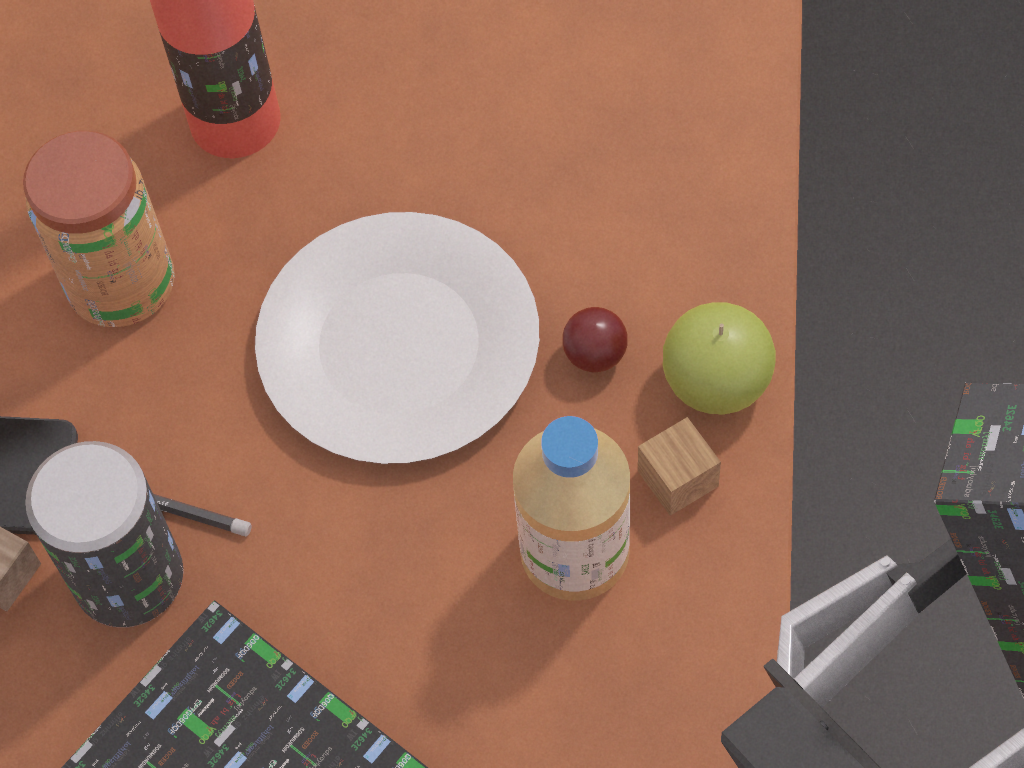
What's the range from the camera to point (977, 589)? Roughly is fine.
~0.9 m
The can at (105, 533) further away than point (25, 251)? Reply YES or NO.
NO
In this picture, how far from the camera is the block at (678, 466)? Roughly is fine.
~1.3 m
